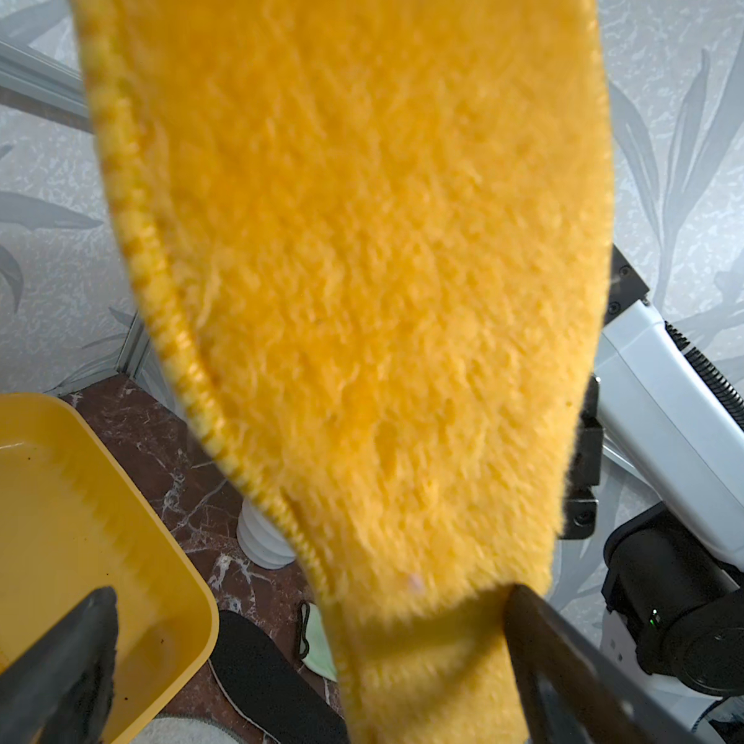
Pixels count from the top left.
Query: Straight-line distance, gripper fingertips to the black insole located at (268,690)?
Result: Roughly 0.440 meters.
